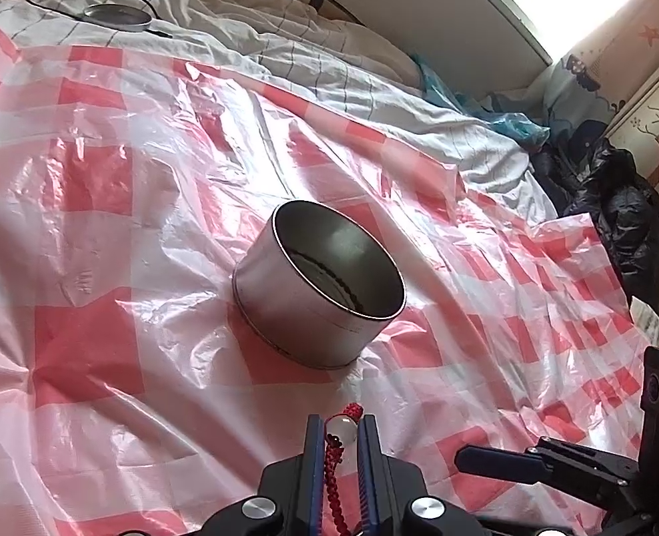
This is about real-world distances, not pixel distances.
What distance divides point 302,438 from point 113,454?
0.308 feet

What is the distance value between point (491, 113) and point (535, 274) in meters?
0.846

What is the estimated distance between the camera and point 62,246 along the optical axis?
0.596 feet

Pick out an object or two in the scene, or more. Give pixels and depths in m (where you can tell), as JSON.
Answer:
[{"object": "round disc", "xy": [118, 15], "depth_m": 0.432}, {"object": "white duvet", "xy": [271, 44], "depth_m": 0.658}, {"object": "round metal tin", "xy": [318, 284]}, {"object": "dark garment", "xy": [625, 204], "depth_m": 0.898}, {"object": "red cord bracelet", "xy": [338, 504]}]

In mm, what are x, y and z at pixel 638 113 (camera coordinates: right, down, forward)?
(1407, -777, 1413)

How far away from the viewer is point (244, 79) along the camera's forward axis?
0.435 metres

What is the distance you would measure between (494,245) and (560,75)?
105.8cm

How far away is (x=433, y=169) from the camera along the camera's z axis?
0.568 m

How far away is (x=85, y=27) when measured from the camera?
374mm

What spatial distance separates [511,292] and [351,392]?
318mm

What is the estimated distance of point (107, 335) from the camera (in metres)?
0.170

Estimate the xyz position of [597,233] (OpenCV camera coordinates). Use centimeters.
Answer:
(65.1, -10.5, 85.2)

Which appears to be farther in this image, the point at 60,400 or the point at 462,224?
the point at 462,224

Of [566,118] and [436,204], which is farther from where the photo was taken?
[566,118]

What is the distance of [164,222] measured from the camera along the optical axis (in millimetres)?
229

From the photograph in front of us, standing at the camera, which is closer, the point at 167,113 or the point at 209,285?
the point at 209,285

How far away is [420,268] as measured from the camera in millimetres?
358

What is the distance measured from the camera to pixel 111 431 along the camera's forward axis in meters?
0.146
